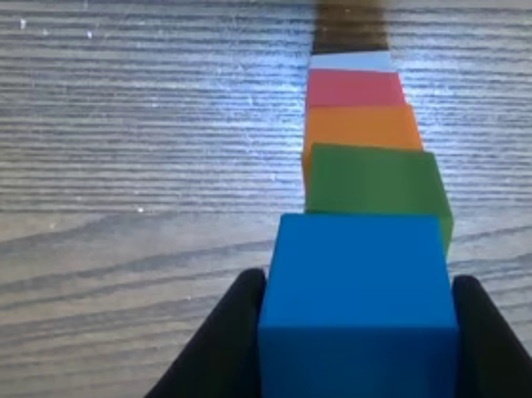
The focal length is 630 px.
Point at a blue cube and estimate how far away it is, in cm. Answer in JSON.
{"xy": [355, 328], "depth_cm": 7.9}
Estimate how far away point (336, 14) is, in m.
0.199
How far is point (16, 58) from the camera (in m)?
0.201
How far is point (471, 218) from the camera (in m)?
0.230
